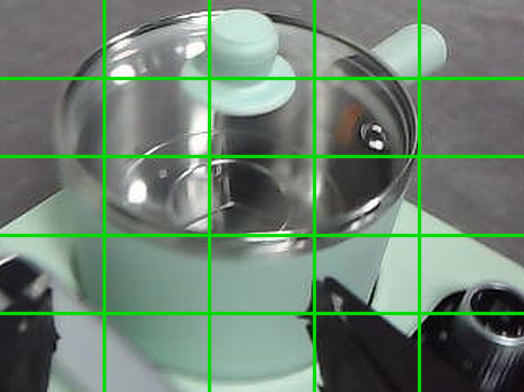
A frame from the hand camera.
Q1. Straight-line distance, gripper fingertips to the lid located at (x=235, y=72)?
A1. Approx. 18.6 centimeters

